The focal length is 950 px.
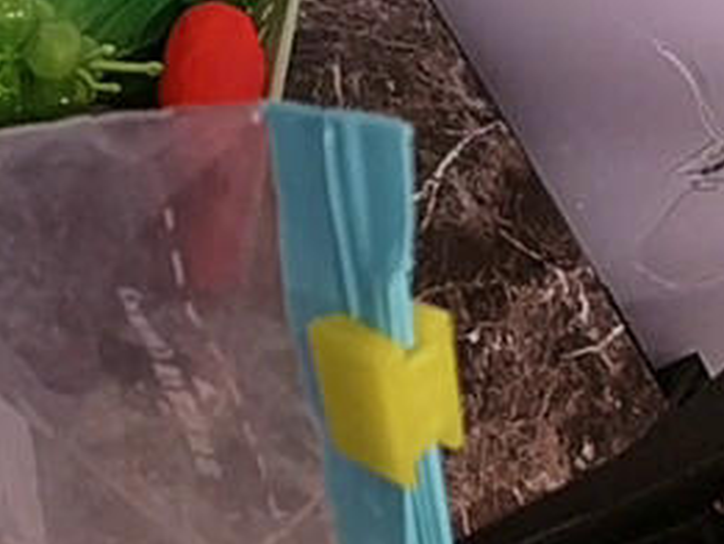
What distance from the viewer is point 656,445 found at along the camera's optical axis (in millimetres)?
123

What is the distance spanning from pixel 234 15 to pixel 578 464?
34.0cm

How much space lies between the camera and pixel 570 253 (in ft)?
2.12

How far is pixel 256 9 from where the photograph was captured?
41.3 cm

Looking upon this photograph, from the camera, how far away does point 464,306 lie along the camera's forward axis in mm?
542

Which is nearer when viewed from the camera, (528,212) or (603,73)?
(528,212)

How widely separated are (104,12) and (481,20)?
1.431 feet

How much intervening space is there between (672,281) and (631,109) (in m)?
0.14

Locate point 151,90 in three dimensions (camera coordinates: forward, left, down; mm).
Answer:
(365, 84, -71)

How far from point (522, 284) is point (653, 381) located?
145 millimetres

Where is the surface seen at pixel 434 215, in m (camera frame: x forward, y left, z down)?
(0.559, -0.042, -0.033)

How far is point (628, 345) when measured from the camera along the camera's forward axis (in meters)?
0.65

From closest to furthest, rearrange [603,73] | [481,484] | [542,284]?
[481,484] < [542,284] < [603,73]

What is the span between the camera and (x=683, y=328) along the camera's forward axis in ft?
2.35

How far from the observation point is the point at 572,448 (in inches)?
22.01

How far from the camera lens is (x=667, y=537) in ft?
0.48

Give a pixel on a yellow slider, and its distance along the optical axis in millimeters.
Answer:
(386, 395), 78 millimeters
